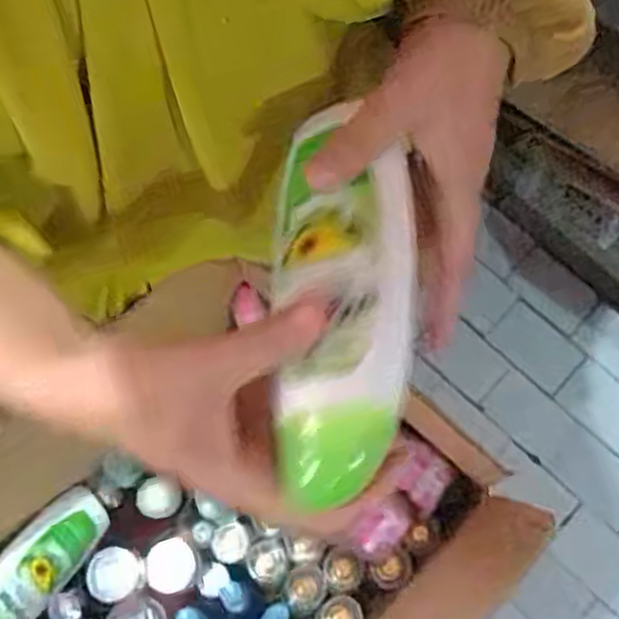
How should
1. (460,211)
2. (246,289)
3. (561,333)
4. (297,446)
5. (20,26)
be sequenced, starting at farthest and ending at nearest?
(561,333) → (246,289) → (460,211) → (297,446) → (20,26)

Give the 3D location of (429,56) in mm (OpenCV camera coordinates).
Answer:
(50, -105, 311)

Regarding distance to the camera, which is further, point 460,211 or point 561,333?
point 561,333

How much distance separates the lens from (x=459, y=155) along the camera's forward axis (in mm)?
325

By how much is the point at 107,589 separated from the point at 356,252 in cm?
47.4

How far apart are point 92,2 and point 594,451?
3.840 feet

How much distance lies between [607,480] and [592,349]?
0.708 feet

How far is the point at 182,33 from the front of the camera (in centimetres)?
27.3

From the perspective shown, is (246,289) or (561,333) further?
(561,333)

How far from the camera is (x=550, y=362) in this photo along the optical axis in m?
1.29

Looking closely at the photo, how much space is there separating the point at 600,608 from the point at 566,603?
5.2 centimetres

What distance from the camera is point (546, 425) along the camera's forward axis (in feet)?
4.14

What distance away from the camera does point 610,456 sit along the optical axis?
1.23 m

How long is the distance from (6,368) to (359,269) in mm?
152

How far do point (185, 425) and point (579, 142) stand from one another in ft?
2.12

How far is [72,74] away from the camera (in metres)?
0.28

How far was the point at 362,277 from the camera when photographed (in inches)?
11.48

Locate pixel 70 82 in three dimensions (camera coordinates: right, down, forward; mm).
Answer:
(-89, -85, 284)

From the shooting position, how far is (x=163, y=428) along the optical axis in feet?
0.97

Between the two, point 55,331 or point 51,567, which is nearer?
point 55,331

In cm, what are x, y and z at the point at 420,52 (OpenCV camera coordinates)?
(4.6, -10.7, 31.2)

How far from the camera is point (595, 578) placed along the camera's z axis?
119.4 centimetres

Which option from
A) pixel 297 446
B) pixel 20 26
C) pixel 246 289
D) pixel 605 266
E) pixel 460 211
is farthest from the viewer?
pixel 605 266
